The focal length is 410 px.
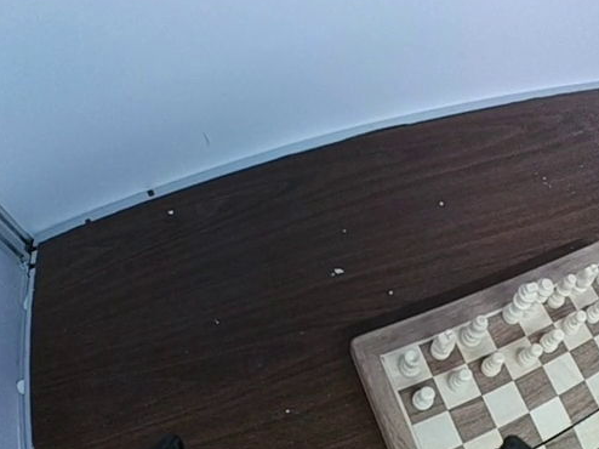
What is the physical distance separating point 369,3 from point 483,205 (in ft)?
0.84

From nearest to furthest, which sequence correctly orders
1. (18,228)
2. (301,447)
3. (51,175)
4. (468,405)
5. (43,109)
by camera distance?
(468,405)
(301,447)
(43,109)
(51,175)
(18,228)

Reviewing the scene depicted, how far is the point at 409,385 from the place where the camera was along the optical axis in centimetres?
29.5

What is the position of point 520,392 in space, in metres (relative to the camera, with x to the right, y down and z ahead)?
(0.175, 0.133, 0.273)

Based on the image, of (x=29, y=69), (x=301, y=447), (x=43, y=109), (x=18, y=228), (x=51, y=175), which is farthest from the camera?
(x=18, y=228)

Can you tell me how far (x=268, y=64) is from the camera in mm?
434

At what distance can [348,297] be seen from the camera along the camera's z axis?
375 mm

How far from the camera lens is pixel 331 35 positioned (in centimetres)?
42.2

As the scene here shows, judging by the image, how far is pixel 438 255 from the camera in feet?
1.28

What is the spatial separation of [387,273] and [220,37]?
295mm

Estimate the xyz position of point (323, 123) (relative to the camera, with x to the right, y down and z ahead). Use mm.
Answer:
(29, -131, 517)

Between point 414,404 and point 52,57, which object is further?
point 52,57

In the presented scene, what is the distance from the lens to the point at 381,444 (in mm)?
292

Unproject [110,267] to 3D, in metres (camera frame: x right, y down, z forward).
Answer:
(-0.219, 0.047, 0.438)

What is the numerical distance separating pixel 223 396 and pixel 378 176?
0.948 feet

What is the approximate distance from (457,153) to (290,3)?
0.26 meters

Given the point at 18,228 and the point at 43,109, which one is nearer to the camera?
the point at 43,109

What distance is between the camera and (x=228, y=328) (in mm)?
374

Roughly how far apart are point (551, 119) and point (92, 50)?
1.907 feet

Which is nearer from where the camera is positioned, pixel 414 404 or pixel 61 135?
pixel 414 404

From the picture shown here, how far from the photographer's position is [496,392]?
0.28 meters

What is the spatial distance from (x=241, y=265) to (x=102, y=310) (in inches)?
6.49

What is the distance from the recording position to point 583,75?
545 millimetres
